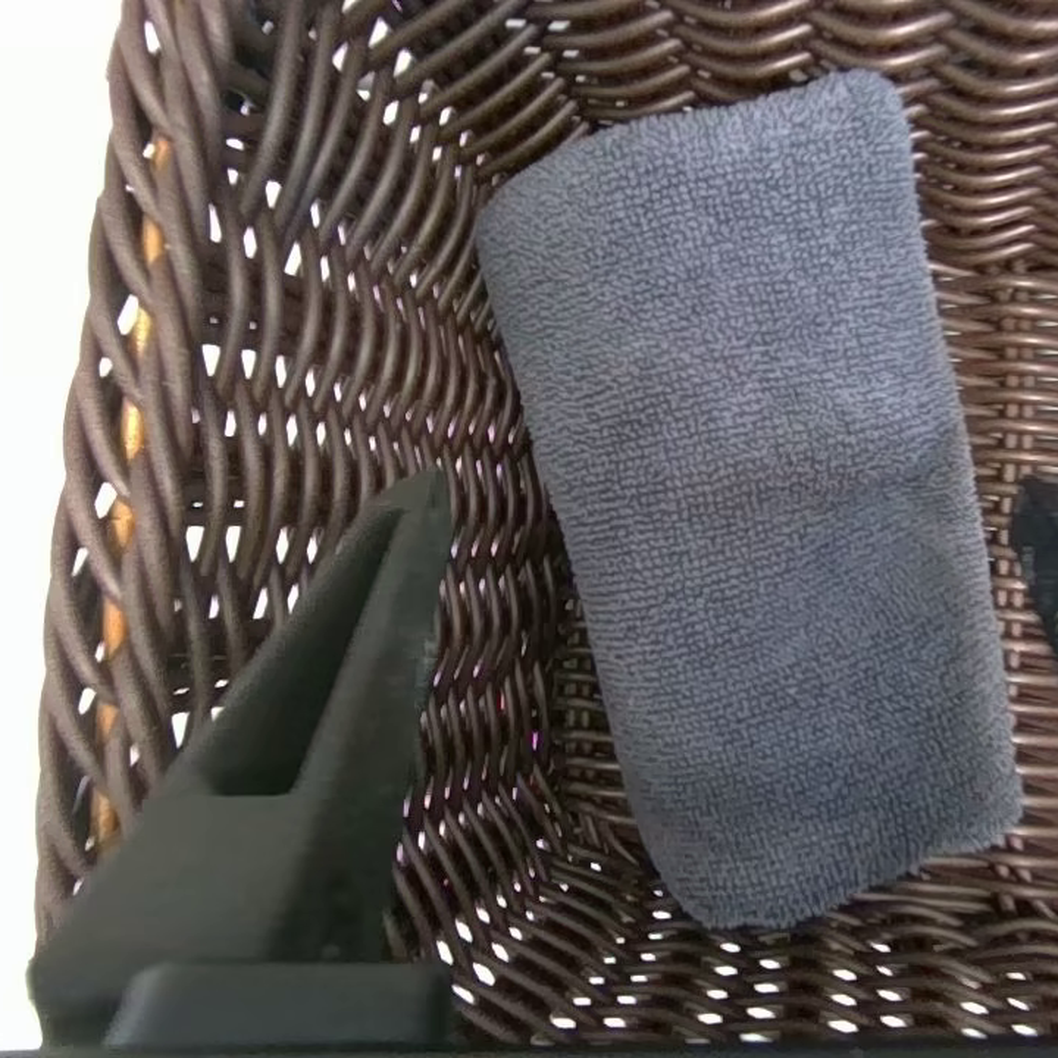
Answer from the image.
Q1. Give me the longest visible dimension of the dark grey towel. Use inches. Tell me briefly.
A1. 4.6in end to end.

